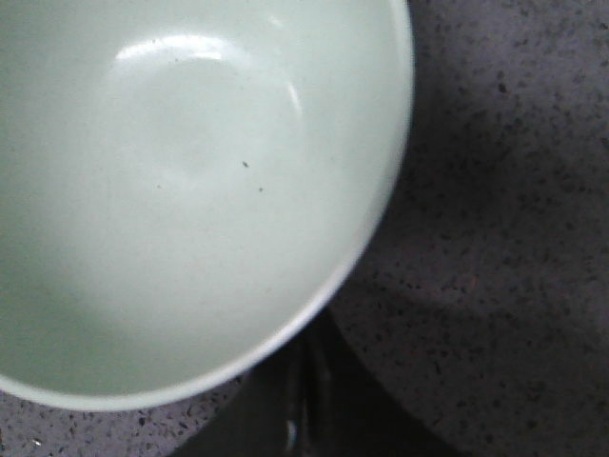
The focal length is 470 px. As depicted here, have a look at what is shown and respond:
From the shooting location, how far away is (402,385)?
140mm

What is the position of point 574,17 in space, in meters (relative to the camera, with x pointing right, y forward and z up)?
(0.080, 0.139, 0.059)

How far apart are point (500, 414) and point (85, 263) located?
4.98 inches

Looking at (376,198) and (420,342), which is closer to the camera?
(376,198)

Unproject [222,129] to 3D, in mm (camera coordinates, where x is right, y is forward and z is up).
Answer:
(-25, 148, 28)

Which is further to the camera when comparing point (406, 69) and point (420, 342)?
point (420, 342)

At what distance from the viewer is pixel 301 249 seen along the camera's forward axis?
4.87 inches

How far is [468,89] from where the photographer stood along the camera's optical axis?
14.3 cm

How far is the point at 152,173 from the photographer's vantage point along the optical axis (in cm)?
15.1

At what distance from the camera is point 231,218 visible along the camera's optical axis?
0.145 meters

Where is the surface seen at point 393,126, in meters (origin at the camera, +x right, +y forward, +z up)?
(0.018, 0.090, 0.017)

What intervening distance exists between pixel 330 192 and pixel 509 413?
81 mm

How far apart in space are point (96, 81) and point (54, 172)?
0.103 ft

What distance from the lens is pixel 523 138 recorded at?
0.139 meters

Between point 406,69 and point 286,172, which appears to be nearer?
point 406,69

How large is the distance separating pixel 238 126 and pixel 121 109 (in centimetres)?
3.9

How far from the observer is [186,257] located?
142 mm

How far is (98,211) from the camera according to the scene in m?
0.146

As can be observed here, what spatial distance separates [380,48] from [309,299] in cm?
5.5

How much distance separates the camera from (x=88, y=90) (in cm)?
14.8

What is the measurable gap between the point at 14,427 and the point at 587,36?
0.222 meters
